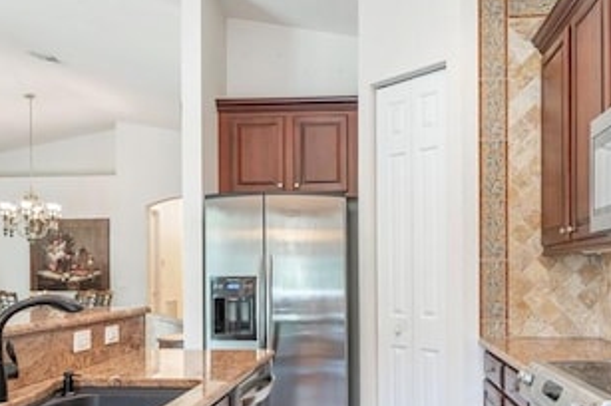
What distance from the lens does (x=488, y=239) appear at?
3442 mm

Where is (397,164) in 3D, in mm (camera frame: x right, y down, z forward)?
(583, -230, 3866)

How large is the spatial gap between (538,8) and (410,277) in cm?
171

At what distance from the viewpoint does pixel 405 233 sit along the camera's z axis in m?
3.77

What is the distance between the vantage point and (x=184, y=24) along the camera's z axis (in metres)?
4.24

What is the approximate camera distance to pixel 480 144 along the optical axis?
11.5 feet

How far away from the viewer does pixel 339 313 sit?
3.98m

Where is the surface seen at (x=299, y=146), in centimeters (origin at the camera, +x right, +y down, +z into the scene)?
(-3, -40, 469)

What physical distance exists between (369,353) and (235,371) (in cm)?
178

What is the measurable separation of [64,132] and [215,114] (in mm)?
5659

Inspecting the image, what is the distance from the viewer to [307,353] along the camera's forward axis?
3971mm

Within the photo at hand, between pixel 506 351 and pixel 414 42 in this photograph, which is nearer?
pixel 506 351

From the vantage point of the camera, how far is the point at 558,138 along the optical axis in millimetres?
2931

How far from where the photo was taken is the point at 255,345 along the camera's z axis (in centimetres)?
395

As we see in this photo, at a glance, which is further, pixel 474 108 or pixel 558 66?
pixel 474 108

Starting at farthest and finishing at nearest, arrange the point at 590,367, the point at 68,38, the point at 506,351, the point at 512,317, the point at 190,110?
the point at 68,38, the point at 190,110, the point at 512,317, the point at 506,351, the point at 590,367

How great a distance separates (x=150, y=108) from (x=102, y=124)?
151cm

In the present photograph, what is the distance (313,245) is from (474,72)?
1.45 m

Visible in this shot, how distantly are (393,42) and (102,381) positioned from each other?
9.03 feet

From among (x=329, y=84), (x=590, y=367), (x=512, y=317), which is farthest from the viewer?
(x=329, y=84)

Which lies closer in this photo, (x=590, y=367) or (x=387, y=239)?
(x=590, y=367)

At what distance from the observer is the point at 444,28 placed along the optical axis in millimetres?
3670

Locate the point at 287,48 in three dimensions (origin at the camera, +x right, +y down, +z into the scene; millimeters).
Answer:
(-122, -1178, 5001)
